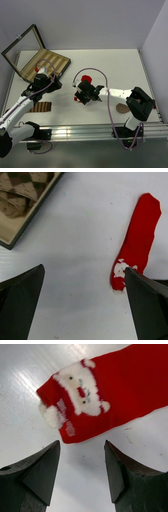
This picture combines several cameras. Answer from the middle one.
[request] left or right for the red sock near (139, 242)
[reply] right
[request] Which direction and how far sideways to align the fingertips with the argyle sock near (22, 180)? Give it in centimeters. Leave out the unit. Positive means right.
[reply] -8.4
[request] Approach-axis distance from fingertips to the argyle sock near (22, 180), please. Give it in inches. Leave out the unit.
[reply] 4.3
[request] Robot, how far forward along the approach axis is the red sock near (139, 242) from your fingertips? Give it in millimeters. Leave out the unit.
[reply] 156
